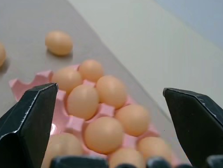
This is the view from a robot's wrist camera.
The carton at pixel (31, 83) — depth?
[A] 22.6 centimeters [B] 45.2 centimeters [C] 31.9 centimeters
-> A
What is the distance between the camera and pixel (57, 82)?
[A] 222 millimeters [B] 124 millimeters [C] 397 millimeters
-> A
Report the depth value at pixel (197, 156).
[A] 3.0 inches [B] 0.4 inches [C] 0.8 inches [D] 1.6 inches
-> A
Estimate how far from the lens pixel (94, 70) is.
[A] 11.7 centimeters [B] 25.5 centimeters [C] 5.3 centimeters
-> B
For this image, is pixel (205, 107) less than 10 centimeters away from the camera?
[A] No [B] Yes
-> B
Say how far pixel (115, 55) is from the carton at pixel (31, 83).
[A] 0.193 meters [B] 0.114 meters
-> A
